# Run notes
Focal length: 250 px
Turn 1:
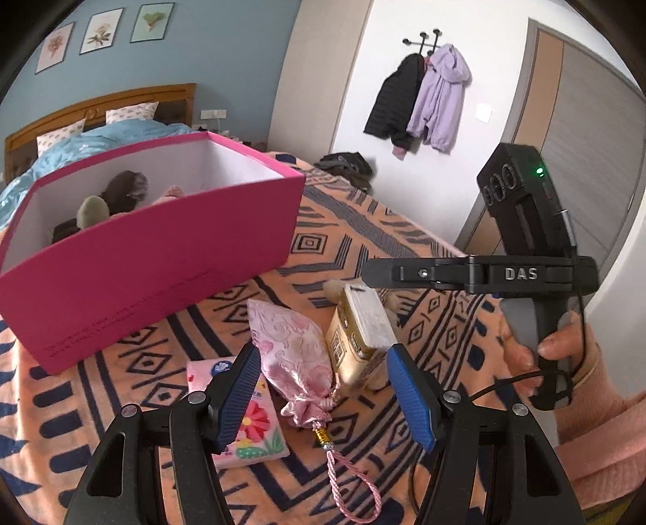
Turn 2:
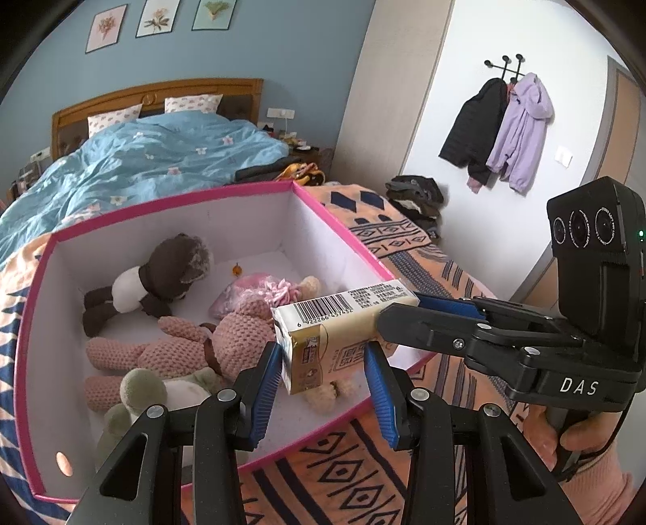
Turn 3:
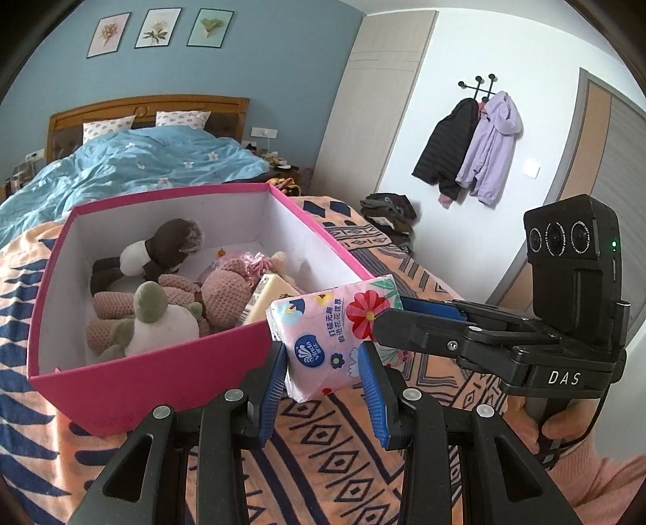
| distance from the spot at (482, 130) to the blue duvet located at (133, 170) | 177.5 cm |
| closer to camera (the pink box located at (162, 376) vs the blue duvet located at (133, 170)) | the pink box |
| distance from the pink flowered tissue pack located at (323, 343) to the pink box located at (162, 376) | 10.3 cm |
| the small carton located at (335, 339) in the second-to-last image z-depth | 10.8 cm |
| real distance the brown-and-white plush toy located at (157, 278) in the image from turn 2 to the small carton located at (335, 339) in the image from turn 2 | 17.9 cm |
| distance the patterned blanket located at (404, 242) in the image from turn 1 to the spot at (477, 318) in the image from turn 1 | 17.0 cm |
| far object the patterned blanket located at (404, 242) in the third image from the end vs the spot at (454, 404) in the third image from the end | the patterned blanket located at (404, 242) in the third image from the end |
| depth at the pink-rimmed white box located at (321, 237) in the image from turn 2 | 25.1 cm |
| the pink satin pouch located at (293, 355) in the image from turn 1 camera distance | 15.2 cm |
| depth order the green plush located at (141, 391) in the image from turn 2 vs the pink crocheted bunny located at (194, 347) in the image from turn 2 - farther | the pink crocheted bunny |
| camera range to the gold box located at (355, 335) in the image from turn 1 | 14.2 cm |
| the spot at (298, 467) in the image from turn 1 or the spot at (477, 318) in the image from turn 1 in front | the spot at (298, 467) in the image from turn 1 |
